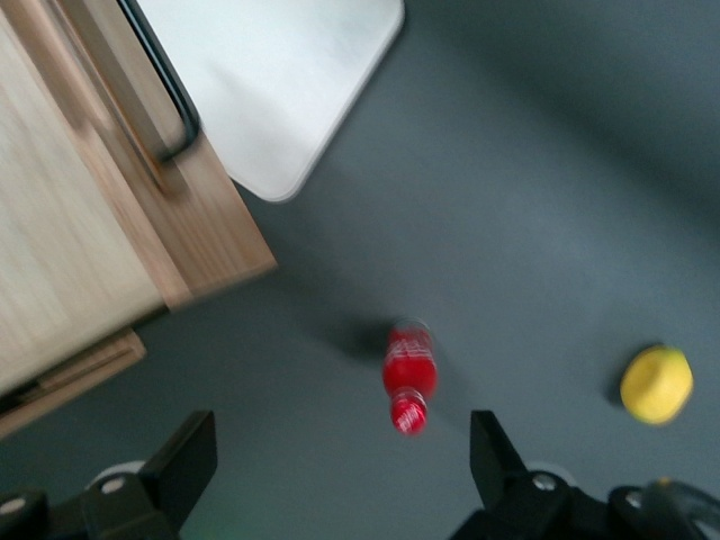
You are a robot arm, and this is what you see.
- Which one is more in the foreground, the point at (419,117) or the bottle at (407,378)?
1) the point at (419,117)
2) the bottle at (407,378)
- 2
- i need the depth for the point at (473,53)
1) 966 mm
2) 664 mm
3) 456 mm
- 3
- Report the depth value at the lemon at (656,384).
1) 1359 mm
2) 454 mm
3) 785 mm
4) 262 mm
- 2
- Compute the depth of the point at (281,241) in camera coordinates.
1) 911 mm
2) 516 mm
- 2
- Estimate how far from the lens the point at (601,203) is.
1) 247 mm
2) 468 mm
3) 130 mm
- 2
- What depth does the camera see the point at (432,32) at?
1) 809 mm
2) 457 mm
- 2
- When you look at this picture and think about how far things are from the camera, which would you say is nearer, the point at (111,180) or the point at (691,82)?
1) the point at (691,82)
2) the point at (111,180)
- 2
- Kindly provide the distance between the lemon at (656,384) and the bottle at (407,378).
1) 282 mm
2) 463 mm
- 1
